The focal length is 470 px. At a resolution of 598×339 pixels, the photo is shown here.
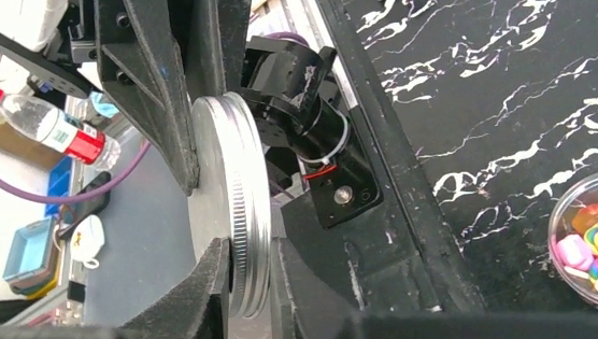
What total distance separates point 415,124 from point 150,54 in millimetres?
336

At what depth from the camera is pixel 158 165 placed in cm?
71.8

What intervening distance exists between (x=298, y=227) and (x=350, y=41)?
0.787ft

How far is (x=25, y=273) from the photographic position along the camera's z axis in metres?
1.976

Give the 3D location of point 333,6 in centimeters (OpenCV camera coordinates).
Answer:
(4.5, -21.3, 62.8)

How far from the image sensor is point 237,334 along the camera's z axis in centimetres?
48.0

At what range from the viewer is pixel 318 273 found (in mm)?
455

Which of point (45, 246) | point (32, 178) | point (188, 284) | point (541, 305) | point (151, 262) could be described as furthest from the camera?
point (32, 178)

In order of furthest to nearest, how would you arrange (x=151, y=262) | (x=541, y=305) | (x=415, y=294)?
(x=151, y=262) → (x=415, y=294) → (x=541, y=305)

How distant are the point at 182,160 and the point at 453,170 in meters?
0.297

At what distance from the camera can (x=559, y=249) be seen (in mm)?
305

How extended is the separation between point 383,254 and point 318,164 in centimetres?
12.3

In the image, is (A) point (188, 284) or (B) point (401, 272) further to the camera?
(B) point (401, 272)

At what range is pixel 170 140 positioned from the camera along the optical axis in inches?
7.67

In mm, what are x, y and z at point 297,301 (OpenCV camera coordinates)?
(0, 26, 90)

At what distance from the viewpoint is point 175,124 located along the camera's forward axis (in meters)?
0.184

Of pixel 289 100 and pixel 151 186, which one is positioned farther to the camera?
pixel 151 186

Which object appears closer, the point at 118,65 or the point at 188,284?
the point at 188,284

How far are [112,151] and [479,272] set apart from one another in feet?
2.131

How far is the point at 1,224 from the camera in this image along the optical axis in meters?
2.226

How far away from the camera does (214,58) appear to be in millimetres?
190

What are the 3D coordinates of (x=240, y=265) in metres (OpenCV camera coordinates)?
(-0.017, 0.028, 0.136)

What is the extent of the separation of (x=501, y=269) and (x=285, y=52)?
0.249m
